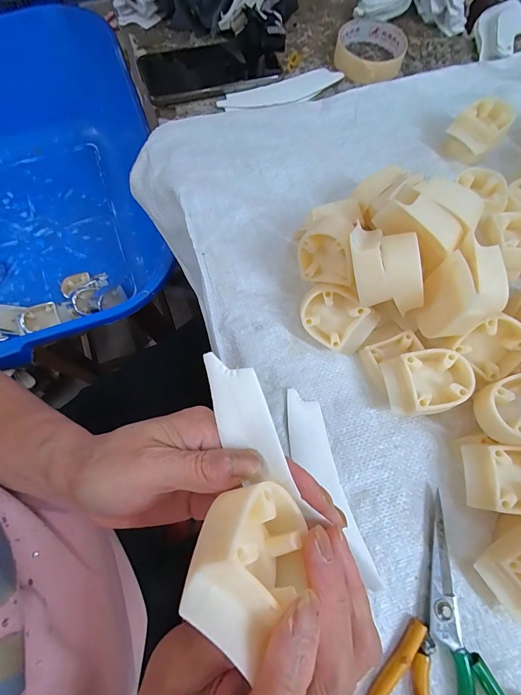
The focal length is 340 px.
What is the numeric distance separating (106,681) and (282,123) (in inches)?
20.18

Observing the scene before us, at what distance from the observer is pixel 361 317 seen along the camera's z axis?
0.28 meters

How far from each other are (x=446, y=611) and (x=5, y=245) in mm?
792

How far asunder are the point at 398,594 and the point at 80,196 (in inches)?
29.64

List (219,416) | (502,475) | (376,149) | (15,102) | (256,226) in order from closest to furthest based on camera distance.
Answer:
(219,416) < (502,475) < (256,226) < (376,149) < (15,102)

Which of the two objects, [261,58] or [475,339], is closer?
[475,339]

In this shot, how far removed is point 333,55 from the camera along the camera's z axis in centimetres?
44.7

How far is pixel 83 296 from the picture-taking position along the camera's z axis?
1.759ft

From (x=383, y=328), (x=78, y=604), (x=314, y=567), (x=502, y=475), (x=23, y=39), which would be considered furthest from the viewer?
(x=23, y=39)

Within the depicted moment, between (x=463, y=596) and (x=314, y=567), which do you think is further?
(x=463, y=596)

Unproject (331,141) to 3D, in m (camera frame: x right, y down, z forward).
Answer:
(0.080, -0.232, 0.387)

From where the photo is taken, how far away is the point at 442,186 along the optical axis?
24.1 cm

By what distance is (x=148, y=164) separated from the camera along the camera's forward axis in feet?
1.18

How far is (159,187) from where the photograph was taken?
1.151 ft

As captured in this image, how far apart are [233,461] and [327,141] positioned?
14.72 inches

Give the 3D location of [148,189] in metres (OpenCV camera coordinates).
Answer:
(-0.120, -0.168, 0.365)

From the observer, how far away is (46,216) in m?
0.64

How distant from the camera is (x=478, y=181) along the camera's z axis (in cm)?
33.3

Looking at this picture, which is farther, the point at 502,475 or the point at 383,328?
the point at 383,328

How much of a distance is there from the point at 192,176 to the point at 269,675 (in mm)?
375

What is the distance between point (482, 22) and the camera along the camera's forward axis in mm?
458

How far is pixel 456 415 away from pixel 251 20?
1.709 ft

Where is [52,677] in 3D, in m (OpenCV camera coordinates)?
(-0.123, 0.196, 0.203)
